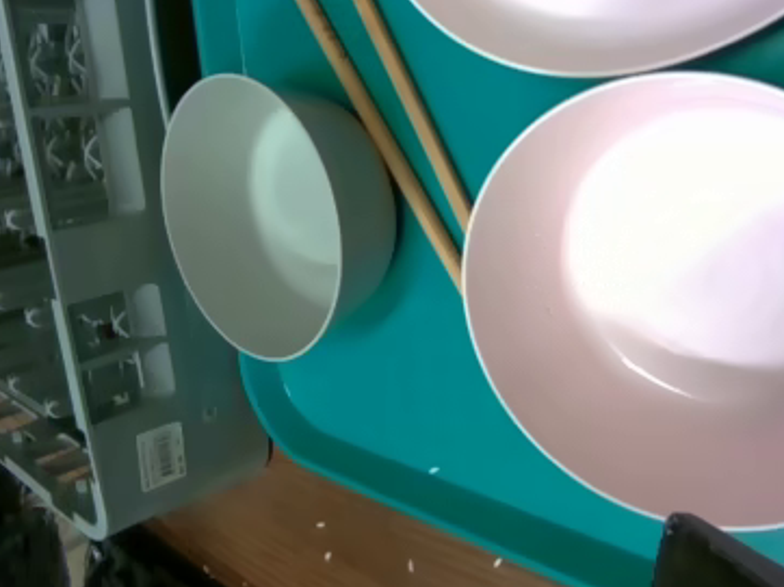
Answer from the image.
### Tell me the sideways offset of the dish rack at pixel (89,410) relative to the end effector.
1: left by 13 centimeters
2: right by 13 centimeters
1

### You're trying to reach the white bowl at pixel (271,183). Move left or right?
1: right
2: left
2

### I'd like the distance from the camera to the dish rack.
1: 23 centimeters
2: 34 centimeters
3: 15 centimeters
4: 50 centimeters
2

